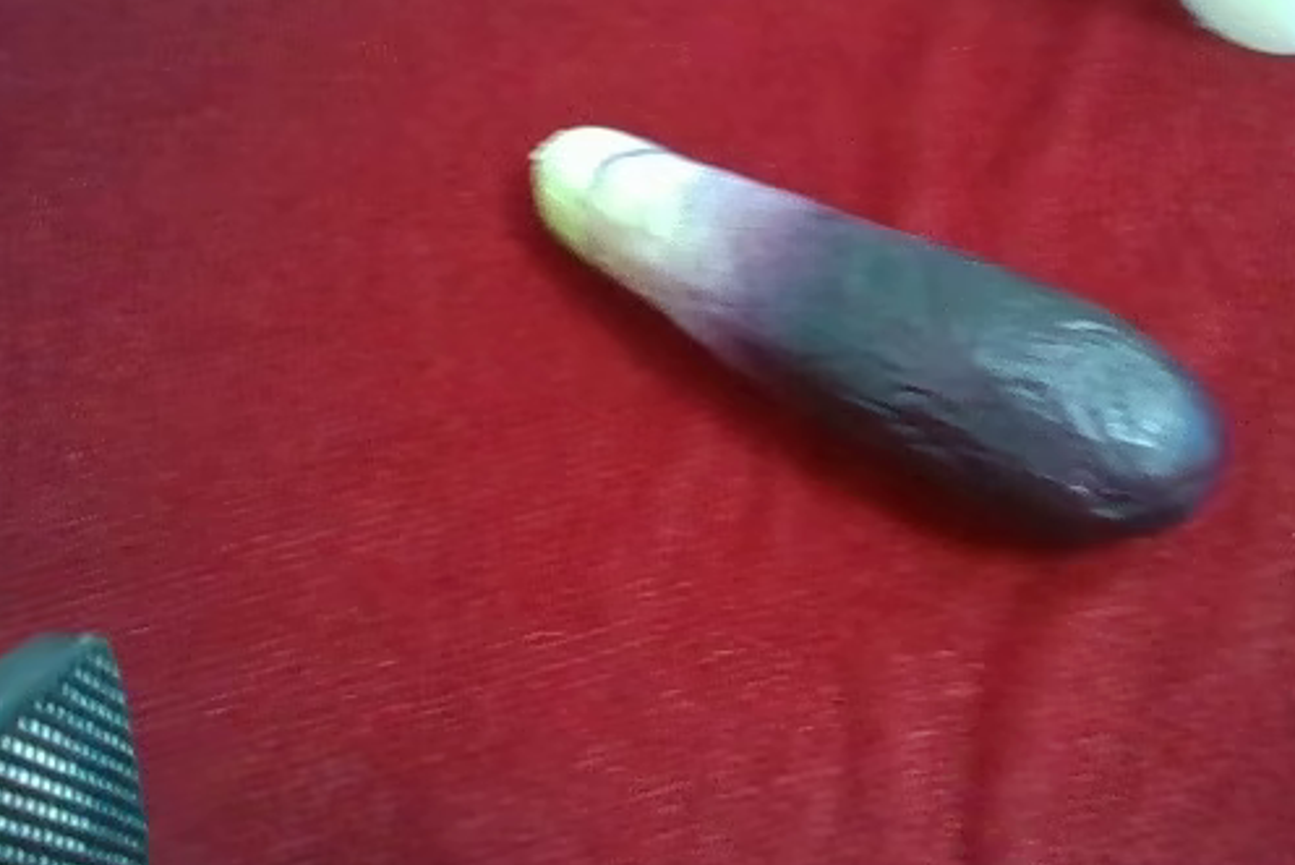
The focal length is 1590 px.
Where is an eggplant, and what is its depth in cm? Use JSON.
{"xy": [1009, 388], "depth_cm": 28.2}
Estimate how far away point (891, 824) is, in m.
0.289
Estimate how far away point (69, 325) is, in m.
0.348
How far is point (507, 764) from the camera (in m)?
0.297
